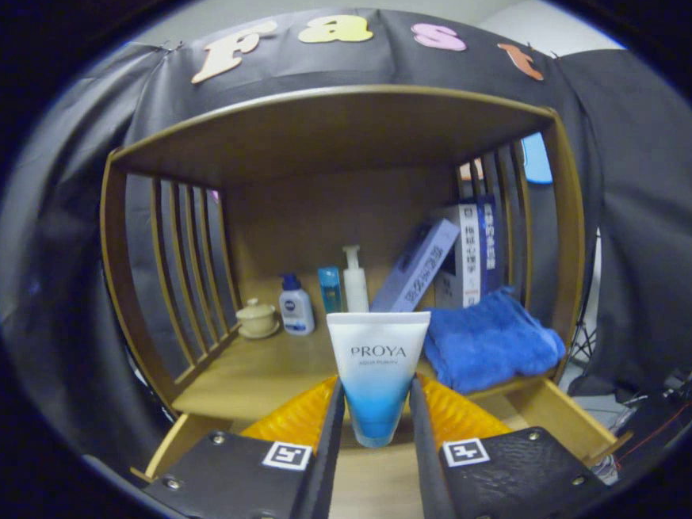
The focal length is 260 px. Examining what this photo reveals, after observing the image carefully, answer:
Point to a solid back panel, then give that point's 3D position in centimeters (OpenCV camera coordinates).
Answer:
(333, 213), at (-2.9, -11.5, 55.6)

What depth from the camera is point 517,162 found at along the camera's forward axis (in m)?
0.300

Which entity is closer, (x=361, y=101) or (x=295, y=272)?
(x=361, y=101)

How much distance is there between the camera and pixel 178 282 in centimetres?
35.9

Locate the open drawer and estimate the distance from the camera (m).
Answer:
(563, 415), 0.172 m

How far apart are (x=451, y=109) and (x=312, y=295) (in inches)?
19.23

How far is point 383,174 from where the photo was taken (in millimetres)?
545

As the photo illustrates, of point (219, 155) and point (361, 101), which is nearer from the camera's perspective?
point (361, 101)

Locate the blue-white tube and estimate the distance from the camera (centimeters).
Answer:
[378,373], 9.7 centimeters

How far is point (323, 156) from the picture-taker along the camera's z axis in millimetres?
419

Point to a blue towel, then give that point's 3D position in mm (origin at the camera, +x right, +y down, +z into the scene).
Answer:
(491, 341), at (172, 110, 259)

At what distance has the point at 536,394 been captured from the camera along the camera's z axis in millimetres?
238

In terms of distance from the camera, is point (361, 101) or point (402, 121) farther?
point (402, 121)

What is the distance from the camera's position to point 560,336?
0.747 ft

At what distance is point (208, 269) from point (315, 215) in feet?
0.850

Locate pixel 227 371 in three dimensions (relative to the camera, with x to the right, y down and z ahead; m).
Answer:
(-0.200, 0.200, 0.354)

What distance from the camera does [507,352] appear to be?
0.752ft

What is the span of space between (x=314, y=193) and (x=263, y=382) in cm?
43.2

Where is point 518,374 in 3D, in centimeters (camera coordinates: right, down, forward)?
(19.9, 15.3, 22.6)

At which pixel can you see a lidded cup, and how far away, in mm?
(256, 317), 470 mm

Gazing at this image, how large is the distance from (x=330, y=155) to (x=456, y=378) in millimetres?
424

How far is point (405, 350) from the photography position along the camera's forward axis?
9.3cm
